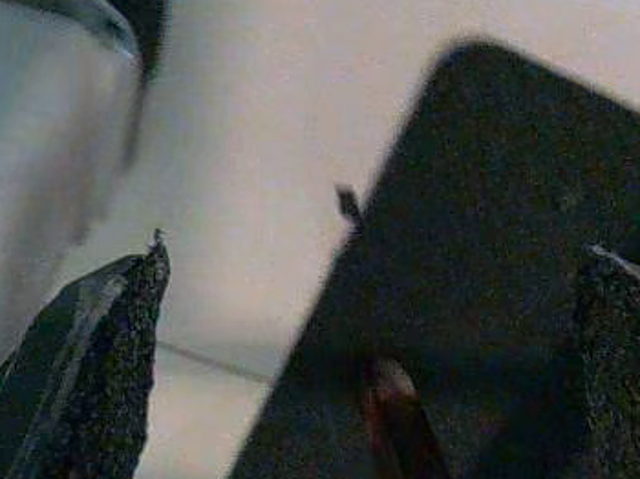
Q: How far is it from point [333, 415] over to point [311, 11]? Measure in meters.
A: About 0.40 m, straight-line.
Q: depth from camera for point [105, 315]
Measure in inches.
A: Roughly 3 in.
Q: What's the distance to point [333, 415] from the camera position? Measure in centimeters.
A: I'd estimate 76 cm.
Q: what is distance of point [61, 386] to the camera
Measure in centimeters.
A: 8 cm from the camera.
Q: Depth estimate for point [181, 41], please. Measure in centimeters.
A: 58 cm from the camera.
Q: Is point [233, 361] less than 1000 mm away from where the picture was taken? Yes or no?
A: yes
